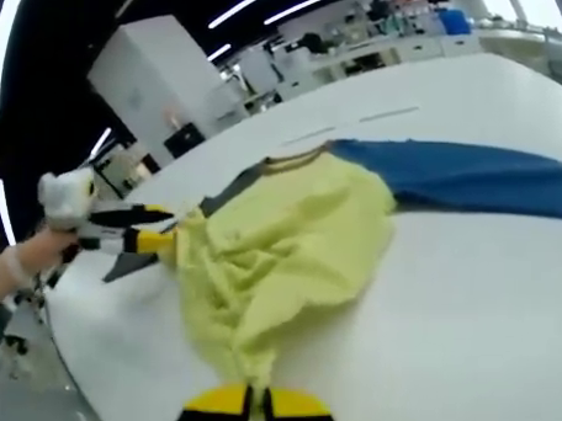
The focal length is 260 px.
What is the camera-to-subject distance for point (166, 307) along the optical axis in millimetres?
283

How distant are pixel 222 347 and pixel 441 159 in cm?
29.4

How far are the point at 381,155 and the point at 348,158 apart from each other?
0.05m

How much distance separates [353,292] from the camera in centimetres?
17.0

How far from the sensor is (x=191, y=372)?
18.5 centimetres

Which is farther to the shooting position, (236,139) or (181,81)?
(181,81)

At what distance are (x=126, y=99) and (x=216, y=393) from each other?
3.37 m

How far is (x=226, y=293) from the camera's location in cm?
20.7

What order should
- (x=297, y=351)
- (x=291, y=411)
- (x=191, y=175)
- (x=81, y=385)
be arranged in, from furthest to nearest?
(x=191, y=175) → (x=81, y=385) → (x=297, y=351) → (x=291, y=411)

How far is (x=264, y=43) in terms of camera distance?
4.72 meters

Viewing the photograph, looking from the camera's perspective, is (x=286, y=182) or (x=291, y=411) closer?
(x=291, y=411)

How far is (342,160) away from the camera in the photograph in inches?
13.30

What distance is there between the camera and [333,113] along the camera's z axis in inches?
22.38

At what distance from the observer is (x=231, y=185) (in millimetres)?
482

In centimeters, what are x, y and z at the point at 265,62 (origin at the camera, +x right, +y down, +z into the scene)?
(-10.1, -141.0, 214.7)

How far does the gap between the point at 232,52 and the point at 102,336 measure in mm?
6003

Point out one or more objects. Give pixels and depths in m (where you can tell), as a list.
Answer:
- yellow garment (272, 250): 0.224 m
- blue sheet (488, 176)

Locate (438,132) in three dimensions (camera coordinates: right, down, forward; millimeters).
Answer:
(214, -117, 299)
